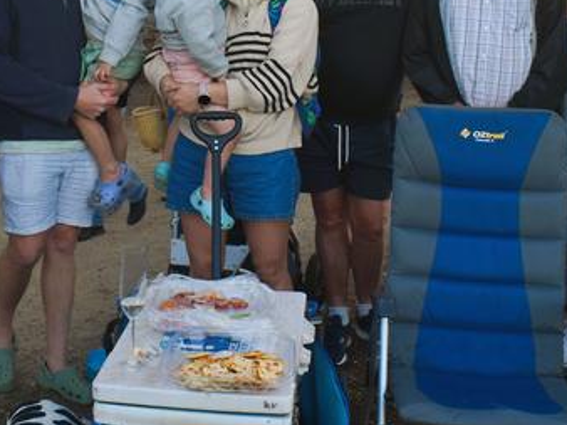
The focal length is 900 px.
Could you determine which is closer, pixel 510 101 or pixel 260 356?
pixel 260 356

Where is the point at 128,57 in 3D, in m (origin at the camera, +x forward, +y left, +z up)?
(3.35, 0.58, 0.58)

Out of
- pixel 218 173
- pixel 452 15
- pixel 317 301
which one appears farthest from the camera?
pixel 317 301

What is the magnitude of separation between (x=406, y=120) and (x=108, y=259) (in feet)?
9.00

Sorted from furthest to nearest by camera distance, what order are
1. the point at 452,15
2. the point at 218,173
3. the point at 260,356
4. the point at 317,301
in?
the point at 317,301 > the point at 452,15 > the point at 218,173 > the point at 260,356

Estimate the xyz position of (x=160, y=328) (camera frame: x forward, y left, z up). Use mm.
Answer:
(2668, 362, -338)

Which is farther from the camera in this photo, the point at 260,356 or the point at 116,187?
the point at 116,187

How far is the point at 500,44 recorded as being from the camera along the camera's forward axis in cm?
367

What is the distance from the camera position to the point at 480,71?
3.70 meters

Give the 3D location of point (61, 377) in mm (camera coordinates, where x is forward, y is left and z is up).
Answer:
(3613, 883, -651)

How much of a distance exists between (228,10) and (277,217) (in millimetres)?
804

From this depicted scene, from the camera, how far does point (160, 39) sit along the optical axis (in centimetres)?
338

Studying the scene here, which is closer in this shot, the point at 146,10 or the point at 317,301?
the point at 146,10

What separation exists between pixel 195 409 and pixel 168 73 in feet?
4.59

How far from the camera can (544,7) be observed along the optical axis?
3.63 meters

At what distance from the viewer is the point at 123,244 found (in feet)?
19.2

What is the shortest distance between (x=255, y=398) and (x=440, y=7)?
2009 millimetres

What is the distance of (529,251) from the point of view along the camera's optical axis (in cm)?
334

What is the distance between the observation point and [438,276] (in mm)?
3379

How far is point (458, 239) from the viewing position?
3383 millimetres

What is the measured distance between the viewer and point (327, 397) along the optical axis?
2715 mm

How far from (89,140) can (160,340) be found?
1013mm

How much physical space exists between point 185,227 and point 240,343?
1019mm
